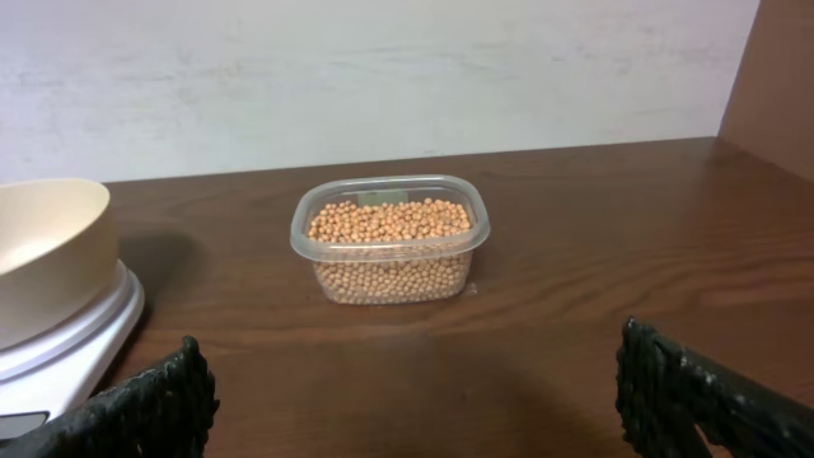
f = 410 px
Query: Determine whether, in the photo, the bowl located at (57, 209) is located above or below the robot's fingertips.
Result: above
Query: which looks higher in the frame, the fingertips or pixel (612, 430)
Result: the fingertips
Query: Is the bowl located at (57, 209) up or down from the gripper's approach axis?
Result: down
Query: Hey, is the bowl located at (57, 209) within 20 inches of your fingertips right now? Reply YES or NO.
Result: YES
